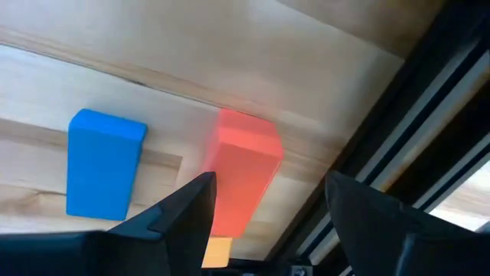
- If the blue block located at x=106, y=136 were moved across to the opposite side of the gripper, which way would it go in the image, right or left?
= right
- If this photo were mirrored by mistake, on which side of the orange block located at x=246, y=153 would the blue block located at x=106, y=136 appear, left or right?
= right
